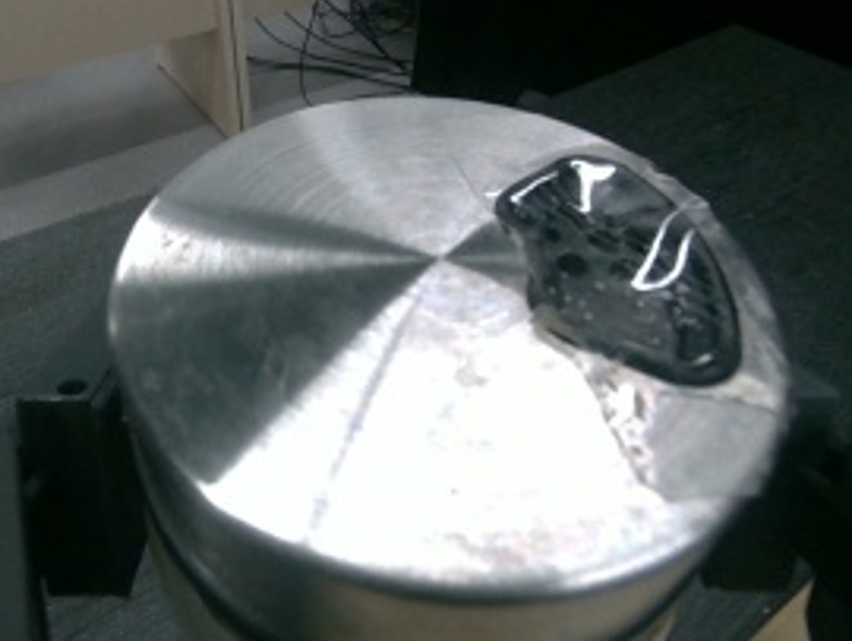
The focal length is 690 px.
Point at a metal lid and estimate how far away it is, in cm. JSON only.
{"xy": [424, 453], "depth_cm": 6.2}
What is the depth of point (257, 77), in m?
2.091
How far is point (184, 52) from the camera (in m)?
1.950
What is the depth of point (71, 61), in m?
1.503
